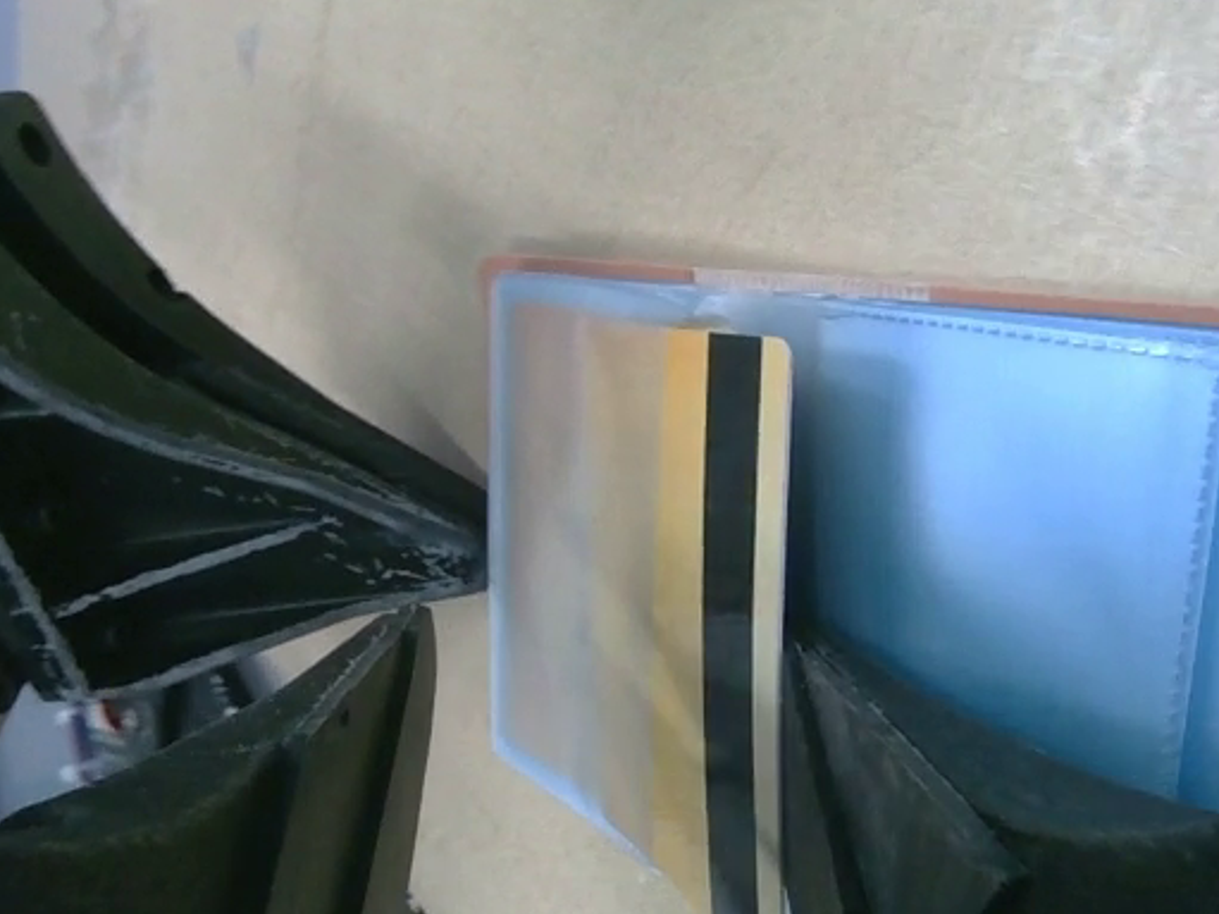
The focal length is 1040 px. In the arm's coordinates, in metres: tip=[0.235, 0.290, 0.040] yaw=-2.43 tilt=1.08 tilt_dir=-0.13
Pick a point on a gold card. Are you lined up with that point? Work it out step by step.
Gold card: at (678, 538)
Spot straight below the gripper: (655, 579)
Error right in the picture ≈ 0.006 m
Error up in the picture ≈ 0.007 m
Picture right, in the arm's axes = (cos(yaw), sin(yaw)) = (cos(-2.43), sin(-2.43)) = (-0.757, -0.653)
Picture up, in the arm's axes = (-sin(yaw), cos(yaw)) = (0.653, -0.757)
Move = error right × picture right + error up × picture up = 0.006 × (-0.757, -0.653) + 0.007 × (0.653, -0.757) = (0.000, -0.009) m
Target = tip + move = (0.235, 0.290) + (0.000, -0.009) = (0.235, 0.281) m
Length of the move = √(0.000² + (-0.009)²) = 0.009 m
Lined up (within 0.02 m)? 0.009 < 0.02, so yes
